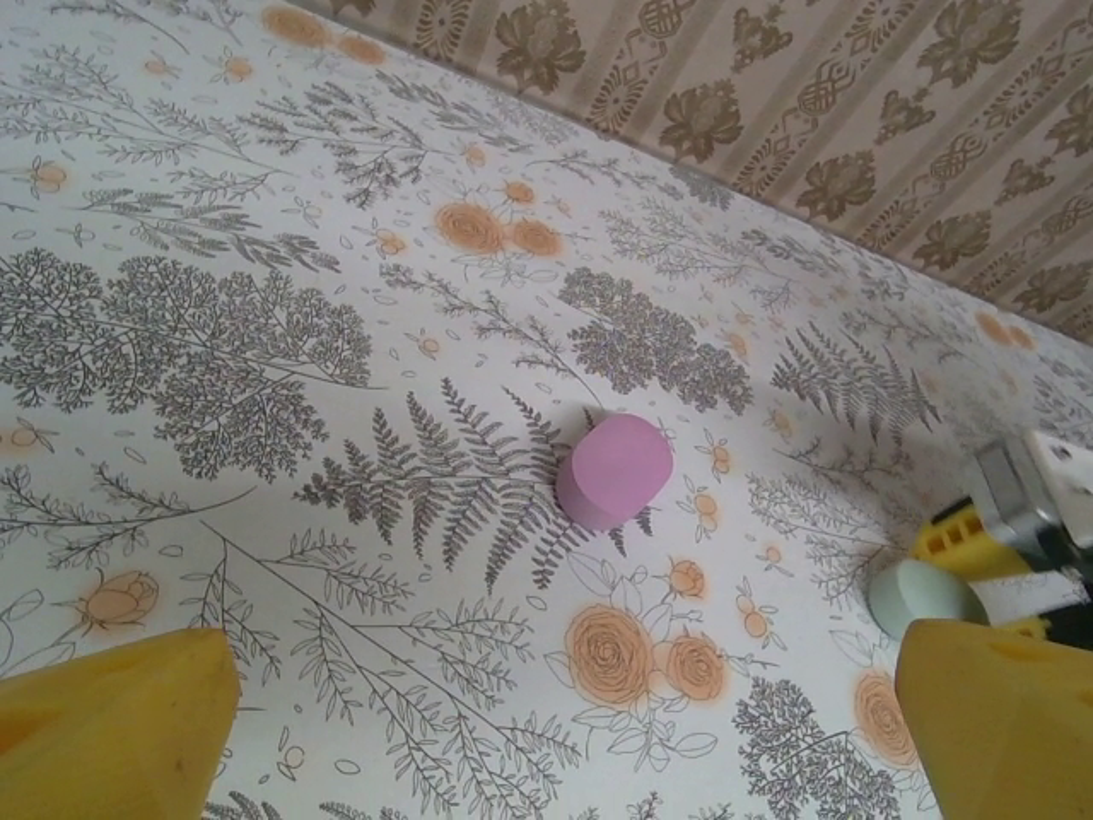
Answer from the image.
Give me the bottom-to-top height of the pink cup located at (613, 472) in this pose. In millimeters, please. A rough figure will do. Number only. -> 26
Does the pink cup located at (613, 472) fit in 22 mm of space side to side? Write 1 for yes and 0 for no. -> 0
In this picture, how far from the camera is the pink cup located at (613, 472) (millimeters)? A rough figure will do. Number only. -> 290
